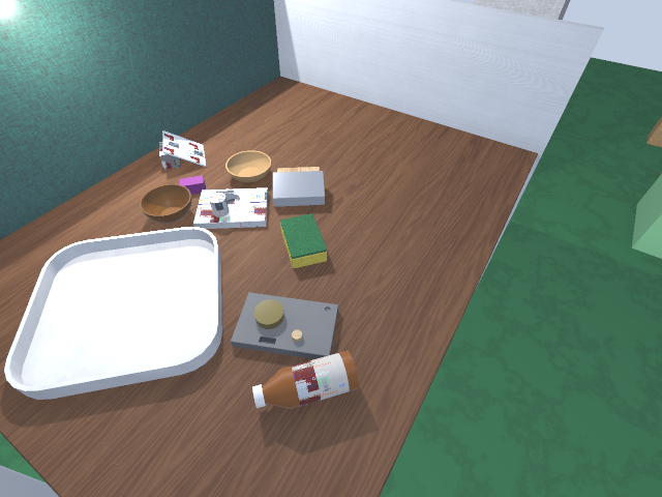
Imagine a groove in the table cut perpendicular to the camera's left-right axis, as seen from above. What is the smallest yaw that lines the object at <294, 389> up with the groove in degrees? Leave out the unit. 73
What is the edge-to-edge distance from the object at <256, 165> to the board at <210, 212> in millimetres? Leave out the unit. 19
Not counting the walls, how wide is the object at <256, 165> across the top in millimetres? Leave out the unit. 102
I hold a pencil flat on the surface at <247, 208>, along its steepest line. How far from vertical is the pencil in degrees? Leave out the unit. 90
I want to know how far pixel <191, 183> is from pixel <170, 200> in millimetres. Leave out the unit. 62
